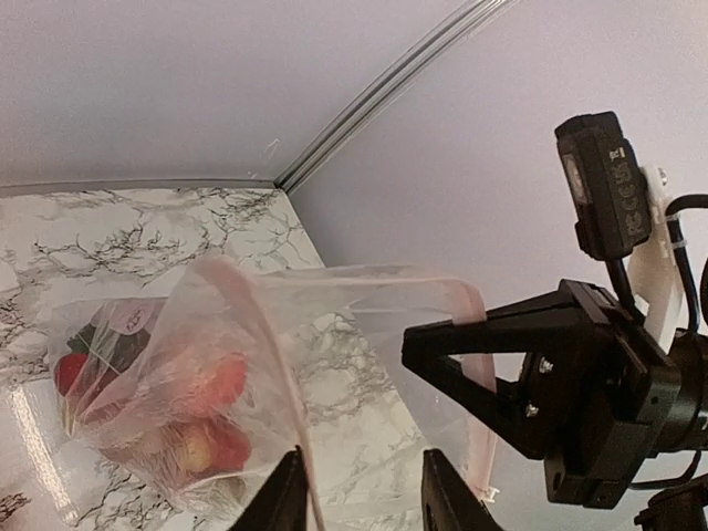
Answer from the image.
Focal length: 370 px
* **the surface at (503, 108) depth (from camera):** 51.1cm
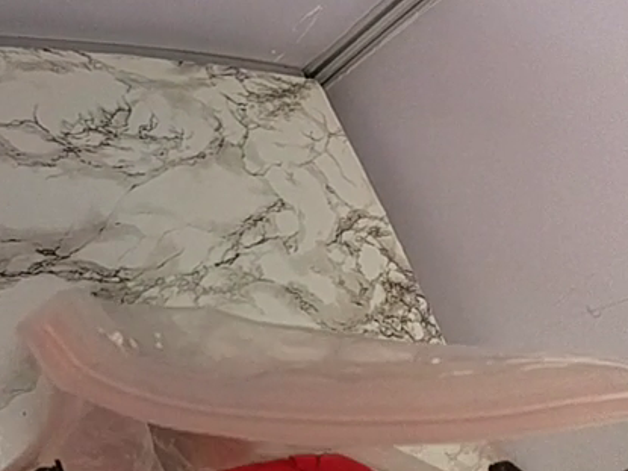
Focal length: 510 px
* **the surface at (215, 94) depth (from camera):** 51.8cm
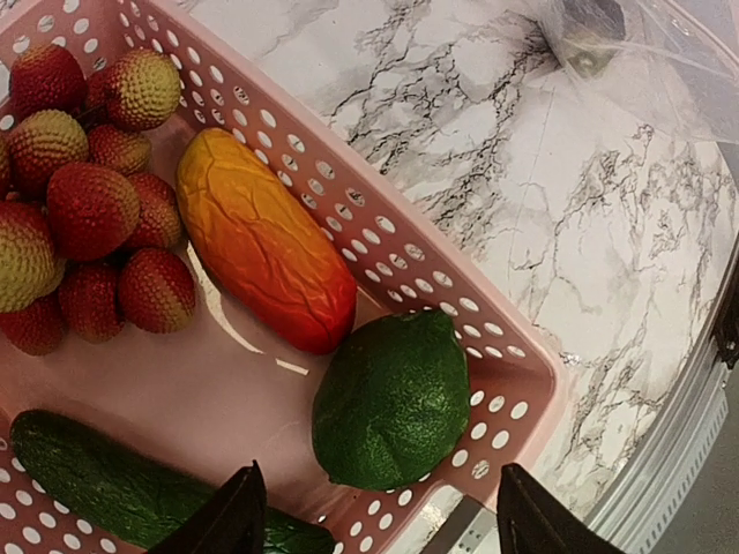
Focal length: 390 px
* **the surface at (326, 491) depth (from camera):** 18.6cm
